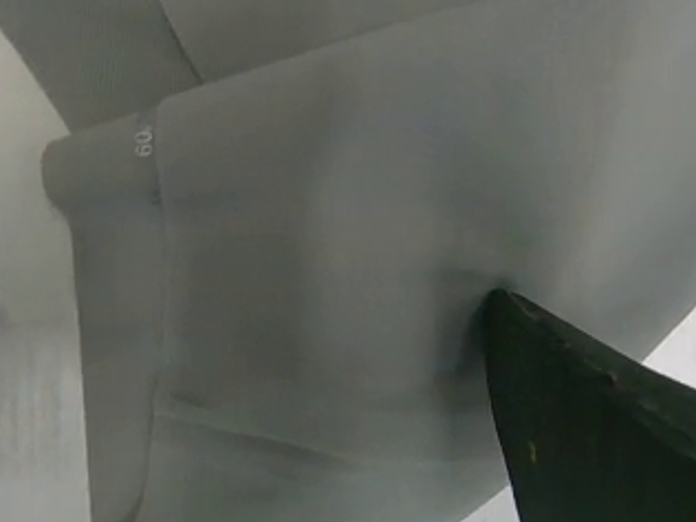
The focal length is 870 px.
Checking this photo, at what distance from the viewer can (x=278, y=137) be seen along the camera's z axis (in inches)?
5.12

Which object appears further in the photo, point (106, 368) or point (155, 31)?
point (106, 368)

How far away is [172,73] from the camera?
132 millimetres

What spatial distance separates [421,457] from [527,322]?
0.124ft

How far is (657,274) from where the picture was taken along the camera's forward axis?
15.3 centimetres

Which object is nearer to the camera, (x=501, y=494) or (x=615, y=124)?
(x=615, y=124)

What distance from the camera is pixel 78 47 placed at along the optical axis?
0.426 feet

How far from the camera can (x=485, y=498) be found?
0.167m

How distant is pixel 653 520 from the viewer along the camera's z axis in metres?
0.089

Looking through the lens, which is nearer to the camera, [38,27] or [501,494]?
[38,27]

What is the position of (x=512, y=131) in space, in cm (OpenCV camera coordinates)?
(2.4, -2.0, 13.2)

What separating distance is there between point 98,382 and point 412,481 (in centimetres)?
5.9

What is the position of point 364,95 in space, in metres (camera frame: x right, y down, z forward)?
(0.002, -0.024, 0.128)

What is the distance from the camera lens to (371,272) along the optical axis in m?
0.139

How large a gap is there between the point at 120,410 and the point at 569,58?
0.096m

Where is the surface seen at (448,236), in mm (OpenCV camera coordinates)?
(15, -4, 139)

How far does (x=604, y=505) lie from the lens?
3.96 inches

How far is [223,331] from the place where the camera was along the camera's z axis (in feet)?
0.468

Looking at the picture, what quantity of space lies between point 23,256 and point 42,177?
1.5cm

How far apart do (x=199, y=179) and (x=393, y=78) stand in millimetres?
33

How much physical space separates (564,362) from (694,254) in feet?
0.175
